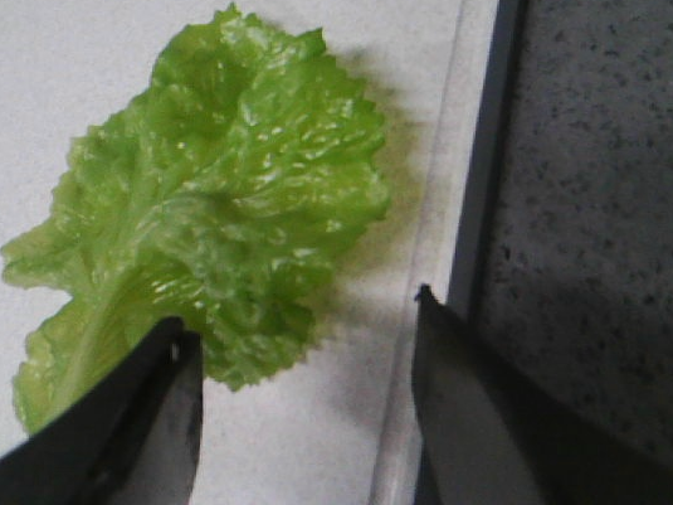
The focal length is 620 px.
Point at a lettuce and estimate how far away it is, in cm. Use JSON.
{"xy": [213, 203], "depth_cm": 16.1}
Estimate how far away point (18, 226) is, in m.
0.226
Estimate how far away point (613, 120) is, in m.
0.158
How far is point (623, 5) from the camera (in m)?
0.166
